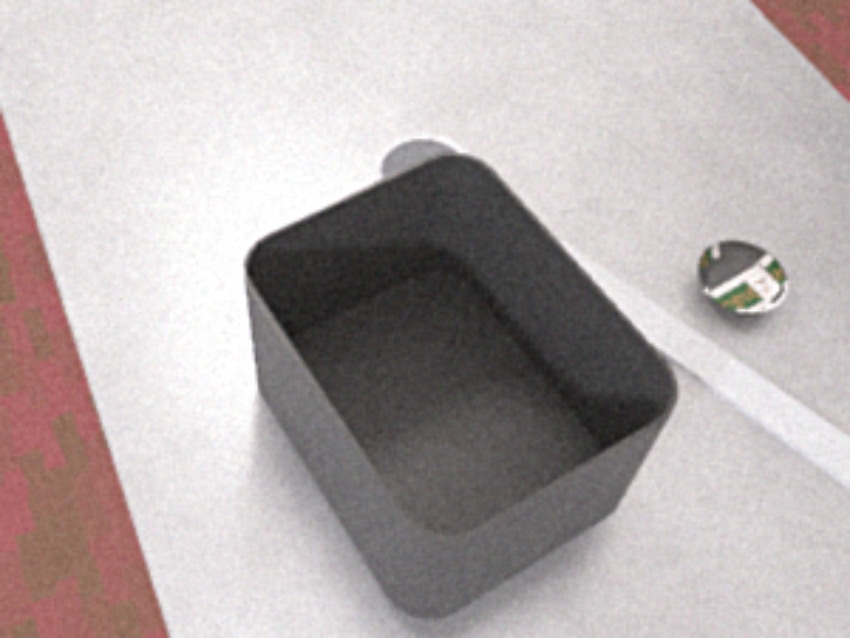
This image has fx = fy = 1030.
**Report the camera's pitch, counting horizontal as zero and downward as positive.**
57°

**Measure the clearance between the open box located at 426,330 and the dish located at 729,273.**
11.7 cm

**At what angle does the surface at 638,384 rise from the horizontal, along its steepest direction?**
90°

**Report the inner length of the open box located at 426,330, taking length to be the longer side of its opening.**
18.8 cm

